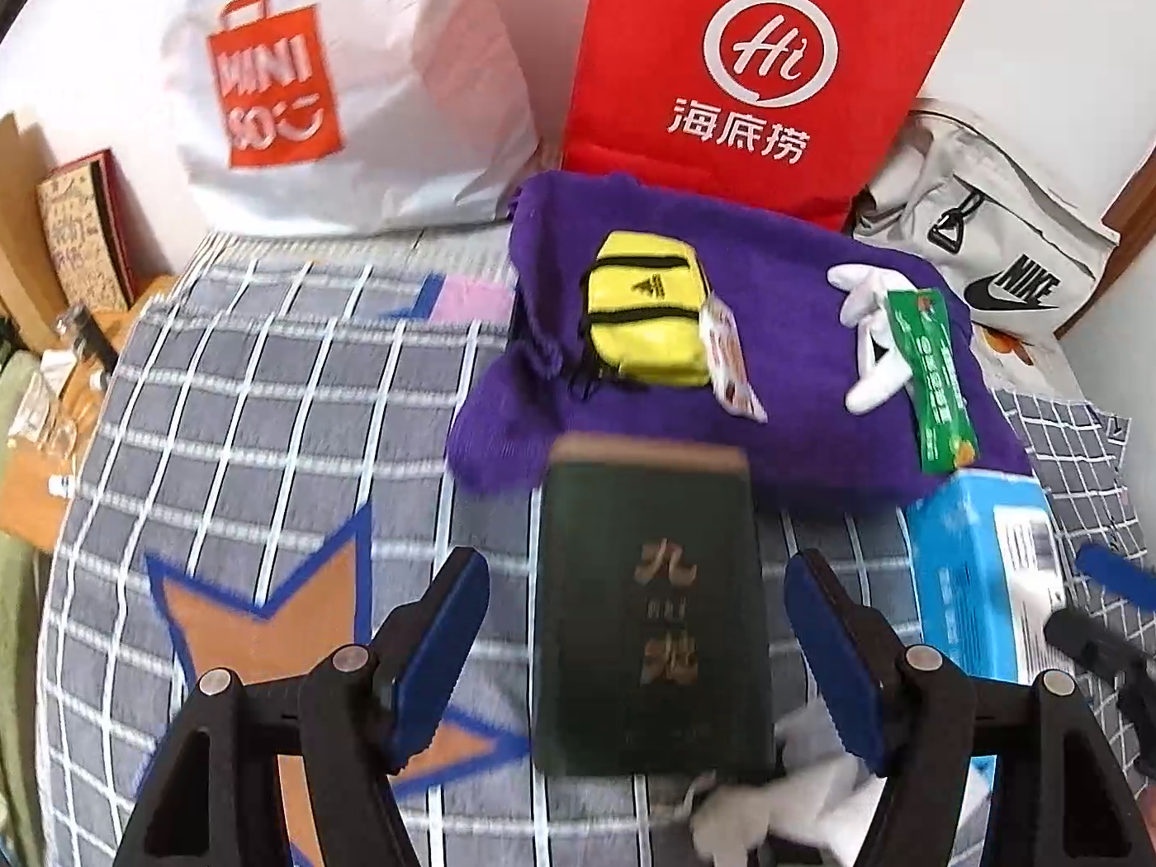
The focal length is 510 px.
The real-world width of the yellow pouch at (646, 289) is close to 6.0 cm.
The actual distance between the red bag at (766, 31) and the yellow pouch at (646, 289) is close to 18.2 cm.
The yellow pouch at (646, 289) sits 27.1 cm from the camera.
